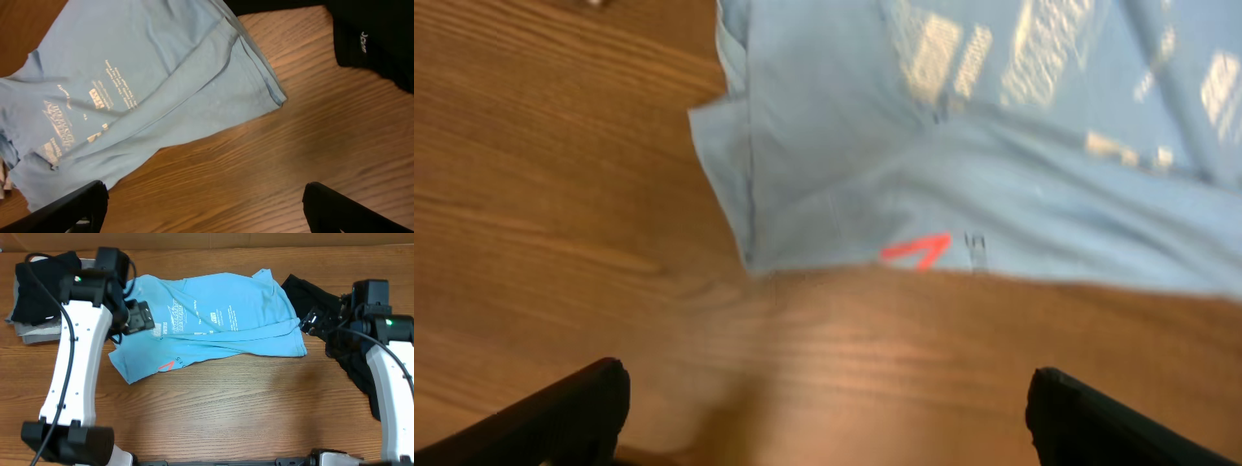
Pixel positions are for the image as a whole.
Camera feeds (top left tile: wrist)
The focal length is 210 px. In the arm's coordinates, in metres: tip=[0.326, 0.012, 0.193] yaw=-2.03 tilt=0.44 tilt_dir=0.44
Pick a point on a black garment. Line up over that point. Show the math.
Black garment: pixel (375, 39)
Spot straight below the gripper: (258, 119)
Offset right in the picture ≈ 0.113 m
Offset up in the picture ≈ 0.093 m
Picture right, in the arm's axes = (cos(yaw), sin(yaw)) = (cos(-2.03), sin(-2.03)) = (-0.443, -0.896)
Picture up, in the arm's axes = (-sin(yaw), cos(yaw)) = (0.896, -0.443)
Move = offset right × picture right + offset up × picture up = 0.113 × (-0.443, -0.896) + 0.093 × (0.896, -0.443) = (0.033, -0.142) m
Goal = tip + move = (0.326, 0.012) + (0.033, -0.142) = (0.359, -0.130) m
Distance to move = √(0.033² + (-0.142)²) = 0.146 m
Lined up to begin with (within 0.02 m)? 0.146 ≥ 0.02, so no
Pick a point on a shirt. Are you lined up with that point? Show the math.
Shirt: pixel (148, 84)
Spot straight below the gripper: (258, 119)
Offset right in the picture ≈ -0.175 m
Offset up in the picture ≈ 0.046 m
Picture right, in the arm's axes = (cos(yaw), sin(yaw)) = (cos(-2.03), sin(-2.03)) = (-0.443, -0.896)
Picture up, in the arm's axes = (-sin(yaw), cos(yaw)) = (0.896, -0.443)
Move = offset right × picture right + offset up × picture up = -0.175 × (-0.443, -0.896) + 0.046 × (0.896, -0.443) = (0.119, 0.136) m
Goal = tip + move = (0.326, 0.012) + (0.119, 0.136) = (0.445, 0.148) m
Distance to move = √(0.119² + 0.136²) = 0.181 m
Lined up (within 0.02 m)? 0.181 ≥ 0.02, so no
